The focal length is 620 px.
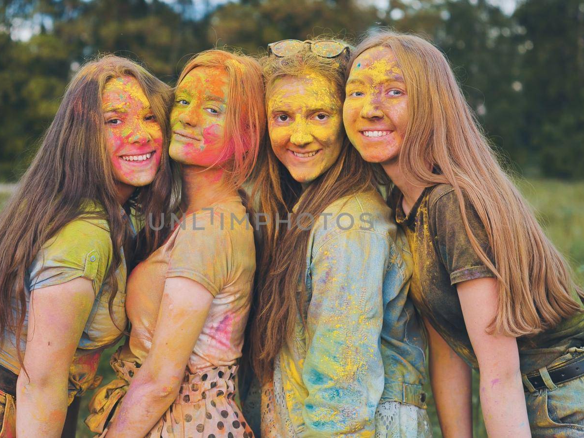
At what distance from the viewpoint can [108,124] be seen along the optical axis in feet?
9.50

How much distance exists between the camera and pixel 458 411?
2.96m

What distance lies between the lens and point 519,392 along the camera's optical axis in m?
2.53

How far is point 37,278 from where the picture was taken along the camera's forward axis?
2.47m

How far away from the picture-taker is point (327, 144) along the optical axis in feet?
9.46

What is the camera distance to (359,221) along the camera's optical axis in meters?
2.59

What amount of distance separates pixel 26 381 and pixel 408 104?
1.97m

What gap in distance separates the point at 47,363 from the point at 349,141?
5.41 feet

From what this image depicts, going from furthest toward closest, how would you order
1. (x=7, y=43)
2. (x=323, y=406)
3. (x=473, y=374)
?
(x=7, y=43), (x=473, y=374), (x=323, y=406)

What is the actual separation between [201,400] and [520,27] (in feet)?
135

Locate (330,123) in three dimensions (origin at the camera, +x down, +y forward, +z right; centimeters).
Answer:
(-44, 288, 17)

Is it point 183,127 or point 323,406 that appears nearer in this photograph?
point 323,406

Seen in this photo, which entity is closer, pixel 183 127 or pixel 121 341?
pixel 183 127

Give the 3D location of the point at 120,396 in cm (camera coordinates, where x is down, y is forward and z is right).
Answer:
(79, 274, -76)

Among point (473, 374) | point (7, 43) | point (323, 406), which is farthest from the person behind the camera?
point (7, 43)

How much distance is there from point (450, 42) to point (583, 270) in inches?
1468

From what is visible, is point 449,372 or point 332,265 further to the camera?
point 449,372

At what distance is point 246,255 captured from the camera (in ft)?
8.97

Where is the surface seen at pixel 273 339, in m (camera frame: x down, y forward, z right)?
(0.54, 2.77, -0.08)

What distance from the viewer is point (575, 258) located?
8162 mm

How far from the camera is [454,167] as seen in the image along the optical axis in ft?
8.75

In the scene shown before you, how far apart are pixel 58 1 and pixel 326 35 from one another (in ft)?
93.8

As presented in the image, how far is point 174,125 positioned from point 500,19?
40729 mm
